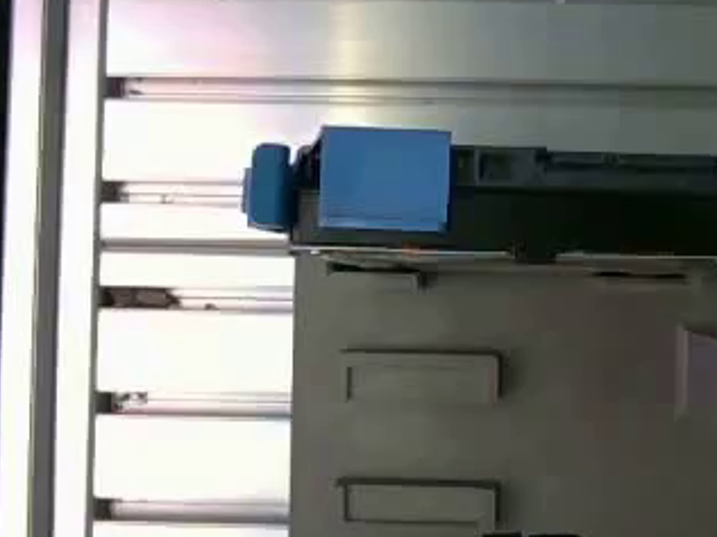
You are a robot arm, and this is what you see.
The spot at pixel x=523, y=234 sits 182 mm from the camera.
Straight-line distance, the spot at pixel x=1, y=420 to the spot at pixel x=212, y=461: 81 mm.
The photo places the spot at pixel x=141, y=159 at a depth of 353 mm.
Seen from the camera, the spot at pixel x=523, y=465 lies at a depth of 327 mm.
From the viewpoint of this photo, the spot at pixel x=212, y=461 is 350 mm away.
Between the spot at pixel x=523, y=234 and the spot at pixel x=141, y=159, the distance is 209 mm.
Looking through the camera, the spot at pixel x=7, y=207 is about 358 mm away.
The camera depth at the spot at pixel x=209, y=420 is 350 mm.
